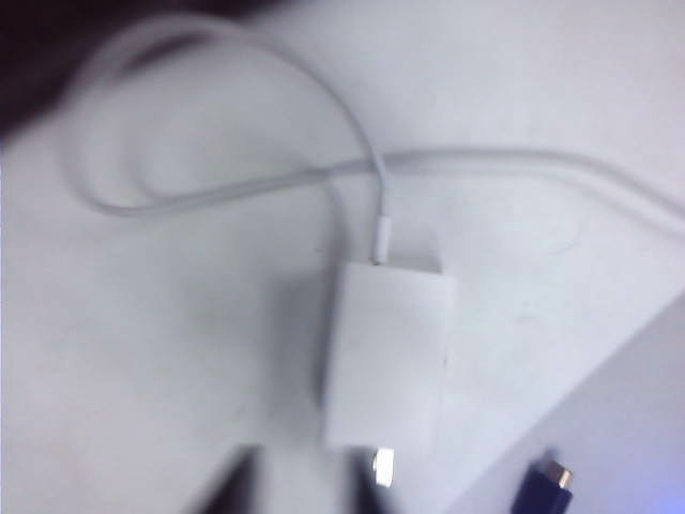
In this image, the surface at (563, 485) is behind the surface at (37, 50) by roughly 6.2 cm.
